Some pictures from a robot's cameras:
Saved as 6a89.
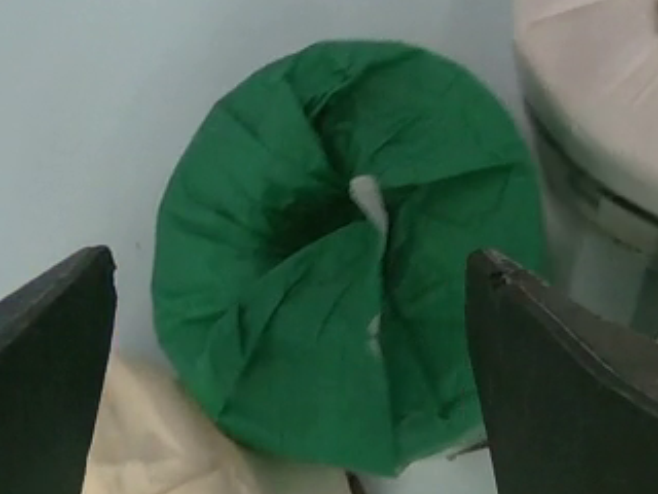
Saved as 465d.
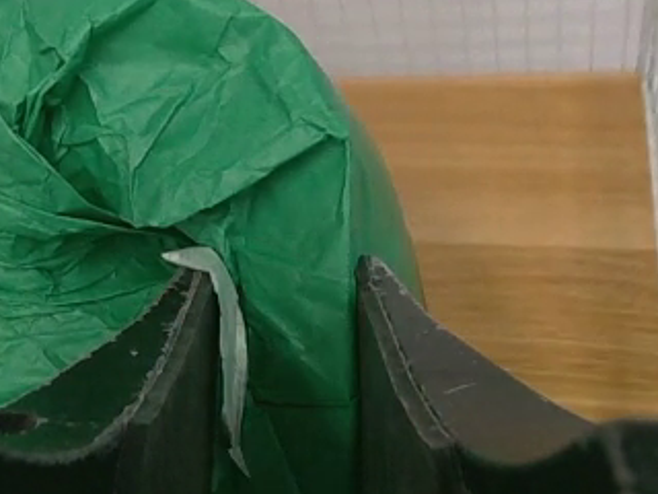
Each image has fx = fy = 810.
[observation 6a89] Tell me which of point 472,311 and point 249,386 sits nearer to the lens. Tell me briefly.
Point 472,311, it seems.
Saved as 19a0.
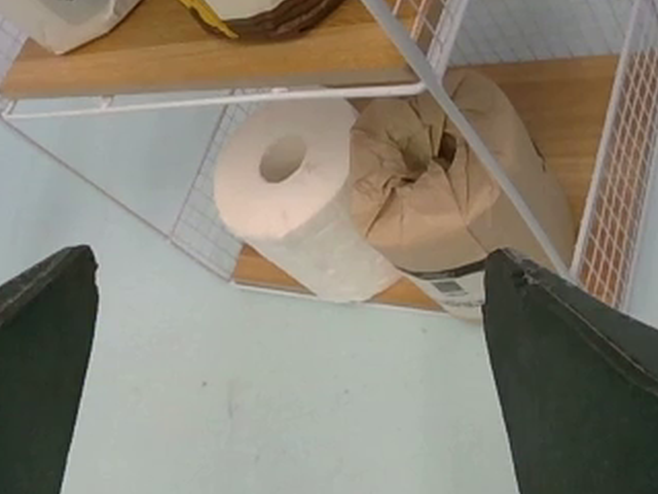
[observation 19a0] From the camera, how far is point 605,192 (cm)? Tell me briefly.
It's roughly 45.3 cm from the lens.
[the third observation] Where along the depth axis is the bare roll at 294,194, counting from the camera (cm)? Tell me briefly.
Somewhere near 48.1 cm.
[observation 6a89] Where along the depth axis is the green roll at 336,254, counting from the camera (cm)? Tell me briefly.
Roughly 19.4 cm.
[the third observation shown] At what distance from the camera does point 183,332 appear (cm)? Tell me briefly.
Somewhere near 64.6 cm.
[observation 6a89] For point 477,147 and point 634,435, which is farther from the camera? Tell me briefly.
It would be point 477,147.
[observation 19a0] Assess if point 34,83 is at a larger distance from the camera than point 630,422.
Yes
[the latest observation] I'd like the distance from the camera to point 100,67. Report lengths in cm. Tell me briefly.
Point 100,67 sits about 40.2 cm away.
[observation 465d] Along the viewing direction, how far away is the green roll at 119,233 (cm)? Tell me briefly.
That's 13.6 cm.
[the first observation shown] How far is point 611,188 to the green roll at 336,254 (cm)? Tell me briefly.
It's about 8.2 cm.
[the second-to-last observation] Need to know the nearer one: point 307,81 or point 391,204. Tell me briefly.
Point 307,81 is closest.
